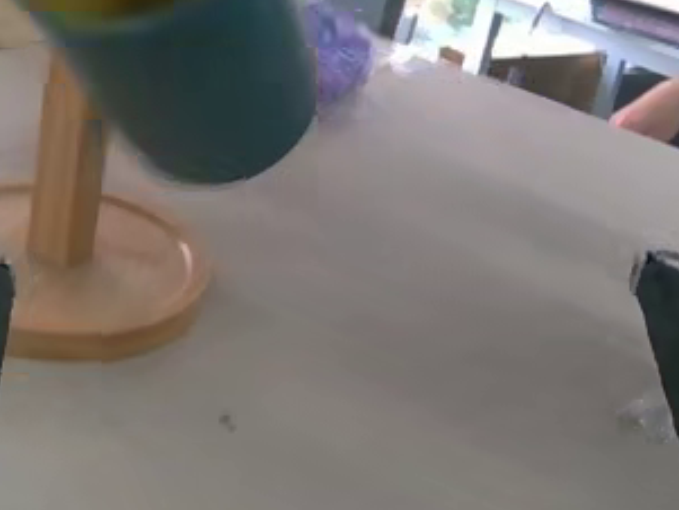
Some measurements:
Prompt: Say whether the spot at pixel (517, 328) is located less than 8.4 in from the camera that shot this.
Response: No.

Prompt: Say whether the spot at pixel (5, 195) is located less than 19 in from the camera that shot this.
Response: Yes.

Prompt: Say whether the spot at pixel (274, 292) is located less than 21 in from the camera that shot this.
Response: Yes.

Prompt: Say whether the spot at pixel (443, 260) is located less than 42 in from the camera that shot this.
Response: Yes.

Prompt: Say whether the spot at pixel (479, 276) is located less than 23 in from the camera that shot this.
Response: Yes.

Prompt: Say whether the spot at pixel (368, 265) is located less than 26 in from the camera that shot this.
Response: Yes.

